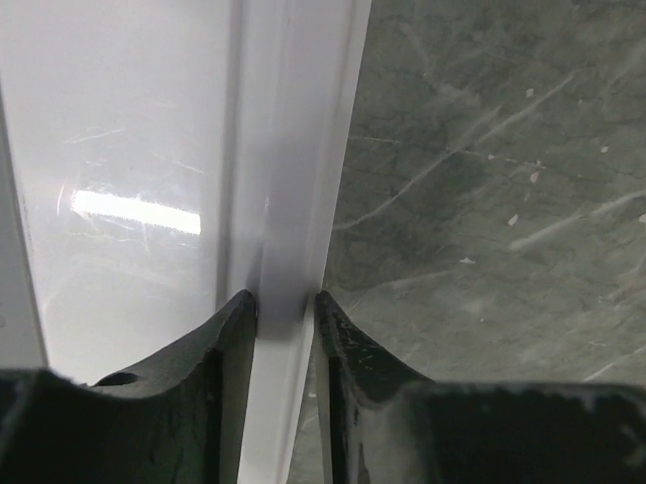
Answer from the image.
Input: Which one is more distant from the lens: the surface at column 202, row 383 or the white storage-box lid seen at column 127, row 151?
A: the white storage-box lid seen at column 127, row 151 B: the surface at column 202, row 383
Output: A
Input: Relative to the camera, is the surface at column 25, row 350 nearer than the surface at column 59, row 82?
A: Yes B: No
Output: B
Input: What distance is the surface at column 134, row 281 from the camera at?
A: 15.2 cm B: 7.1 cm
Output: A
